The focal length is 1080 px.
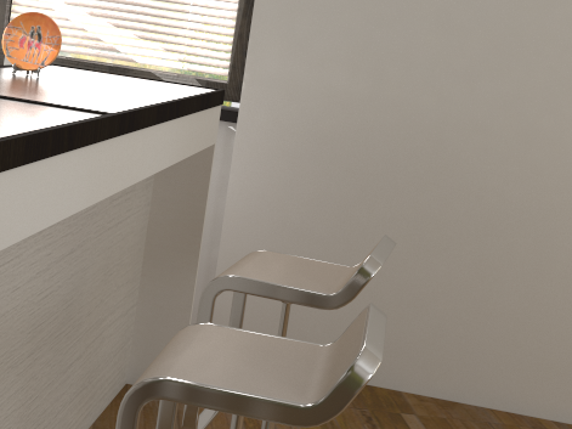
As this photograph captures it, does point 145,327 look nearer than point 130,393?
No

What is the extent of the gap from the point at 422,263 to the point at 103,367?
1.42 metres

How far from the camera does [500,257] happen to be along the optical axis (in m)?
4.34

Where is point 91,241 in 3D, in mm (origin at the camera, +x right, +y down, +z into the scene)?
(-576, 80, 3172)

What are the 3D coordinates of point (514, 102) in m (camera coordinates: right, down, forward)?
(0.88, -0.44, 4.24)

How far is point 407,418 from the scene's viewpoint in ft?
13.6

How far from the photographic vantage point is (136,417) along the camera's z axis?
192 centimetres

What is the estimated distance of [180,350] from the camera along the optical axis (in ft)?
6.83

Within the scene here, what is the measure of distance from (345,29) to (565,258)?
1.24m

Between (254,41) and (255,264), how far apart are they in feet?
5.32

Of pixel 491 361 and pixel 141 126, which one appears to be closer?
pixel 141 126

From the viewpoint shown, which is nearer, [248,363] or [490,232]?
[248,363]

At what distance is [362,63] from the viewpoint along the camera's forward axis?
4280 millimetres

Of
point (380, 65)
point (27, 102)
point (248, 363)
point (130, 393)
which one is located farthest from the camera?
point (380, 65)

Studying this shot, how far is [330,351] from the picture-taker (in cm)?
219

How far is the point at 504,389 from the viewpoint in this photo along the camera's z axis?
4418 millimetres

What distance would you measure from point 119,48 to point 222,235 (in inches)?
38.5

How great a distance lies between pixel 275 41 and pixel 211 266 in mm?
995

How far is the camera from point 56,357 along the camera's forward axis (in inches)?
119

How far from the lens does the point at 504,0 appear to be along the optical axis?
13.7 feet

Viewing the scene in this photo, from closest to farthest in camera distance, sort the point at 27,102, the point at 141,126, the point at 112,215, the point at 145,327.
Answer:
1. the point at 27,102
2. the point at 141,126
3. the point at 112,215
4. the point at 145,327

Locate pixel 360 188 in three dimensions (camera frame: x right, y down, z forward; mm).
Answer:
(295, -104, 4356)

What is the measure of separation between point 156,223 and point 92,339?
65cm
